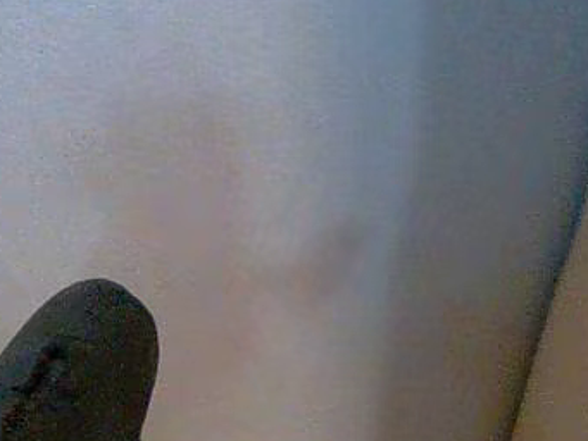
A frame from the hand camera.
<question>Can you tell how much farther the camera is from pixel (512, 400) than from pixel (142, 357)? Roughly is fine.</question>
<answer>34 cm.</answer>
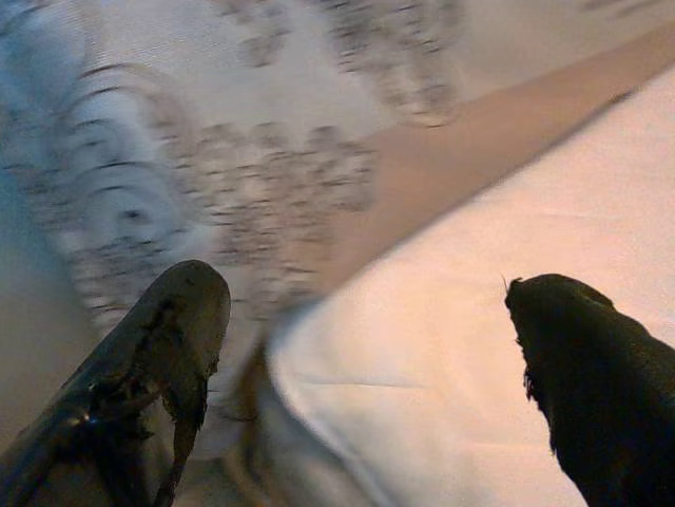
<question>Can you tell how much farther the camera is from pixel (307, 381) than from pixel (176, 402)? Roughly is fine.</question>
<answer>22 cm.</answer>
